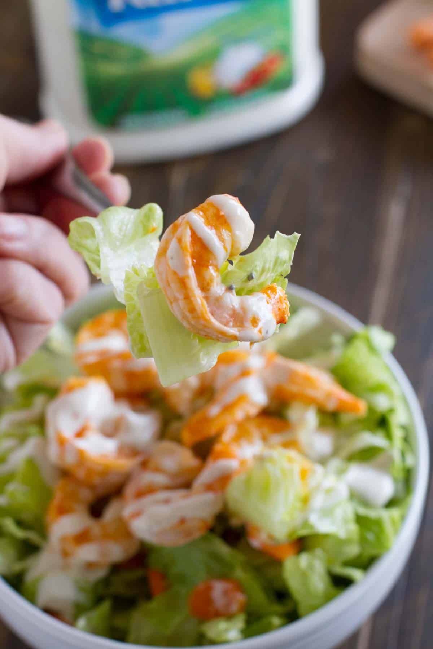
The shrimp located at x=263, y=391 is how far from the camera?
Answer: 0.443 m
